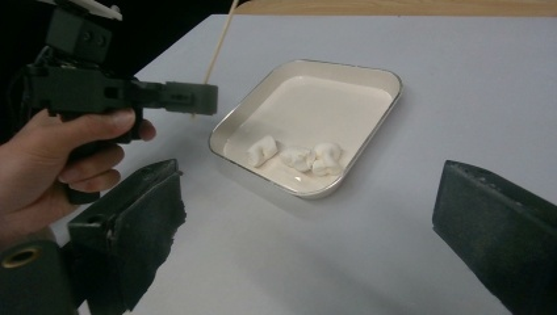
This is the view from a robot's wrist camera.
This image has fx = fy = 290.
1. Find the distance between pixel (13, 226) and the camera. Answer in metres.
0.212
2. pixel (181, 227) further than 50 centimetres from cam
No.
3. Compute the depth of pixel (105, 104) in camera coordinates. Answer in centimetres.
20.5
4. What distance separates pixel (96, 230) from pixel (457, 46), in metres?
0.334
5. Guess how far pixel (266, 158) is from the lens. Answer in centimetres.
26.4
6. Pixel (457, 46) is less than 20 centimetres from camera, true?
No.
